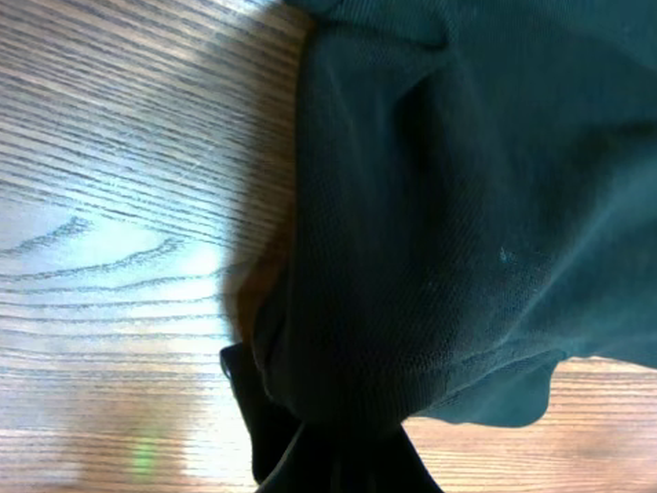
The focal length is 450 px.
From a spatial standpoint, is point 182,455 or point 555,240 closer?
point 555,240

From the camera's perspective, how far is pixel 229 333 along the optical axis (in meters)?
0.196

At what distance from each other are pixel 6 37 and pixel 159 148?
45 mm

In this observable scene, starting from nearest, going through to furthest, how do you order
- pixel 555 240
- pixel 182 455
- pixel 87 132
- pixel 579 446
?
pixel 87 132 → pixel 555 240 → pixel 182 455 → pixel 579 446

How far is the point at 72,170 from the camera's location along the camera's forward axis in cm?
14.4

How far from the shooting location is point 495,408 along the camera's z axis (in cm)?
26.5

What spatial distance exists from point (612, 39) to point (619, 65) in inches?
0.45

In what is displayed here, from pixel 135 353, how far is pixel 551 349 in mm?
207

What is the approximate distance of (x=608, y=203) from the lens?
0.178m

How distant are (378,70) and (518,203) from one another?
0.241 feet

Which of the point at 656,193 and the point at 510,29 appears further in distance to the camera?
the point at 656,193

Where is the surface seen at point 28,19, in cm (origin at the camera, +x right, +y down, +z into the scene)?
(-7.8, -5.9, 11.9)

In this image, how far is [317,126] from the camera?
13.7 centimetres

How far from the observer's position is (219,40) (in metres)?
0.129

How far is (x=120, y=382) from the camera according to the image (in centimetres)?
20.2

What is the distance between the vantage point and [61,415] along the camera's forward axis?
20.7 cm

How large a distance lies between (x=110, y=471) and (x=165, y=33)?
0.221 m

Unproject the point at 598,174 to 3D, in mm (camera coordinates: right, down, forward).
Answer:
(107, -29, 171)

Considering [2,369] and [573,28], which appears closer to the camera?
[573,28]

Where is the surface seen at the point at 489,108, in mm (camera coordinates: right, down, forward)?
(57, -49, 154)

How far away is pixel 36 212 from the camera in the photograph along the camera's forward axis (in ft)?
0.493

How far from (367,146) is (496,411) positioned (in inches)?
7.99

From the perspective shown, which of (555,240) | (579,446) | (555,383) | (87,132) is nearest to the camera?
(87,132)
